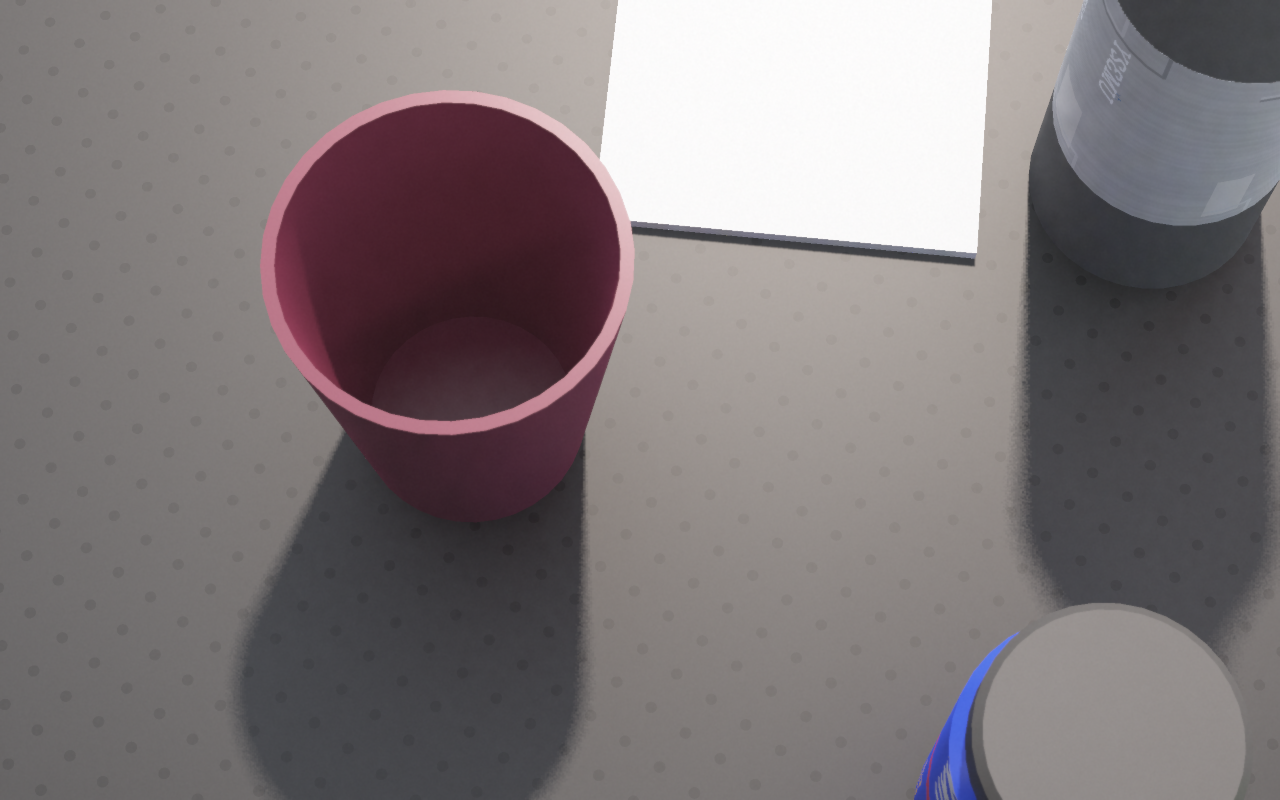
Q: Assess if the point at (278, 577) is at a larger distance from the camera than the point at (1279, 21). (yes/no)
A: yes
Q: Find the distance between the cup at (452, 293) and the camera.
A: about 0.643 meters
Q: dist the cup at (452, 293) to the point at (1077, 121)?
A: about 0.158 meters
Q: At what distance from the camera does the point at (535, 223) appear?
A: about 0.604 meters
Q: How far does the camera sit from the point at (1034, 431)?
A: about 0.649 meters
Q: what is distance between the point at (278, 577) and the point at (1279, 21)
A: about 0.272 meters
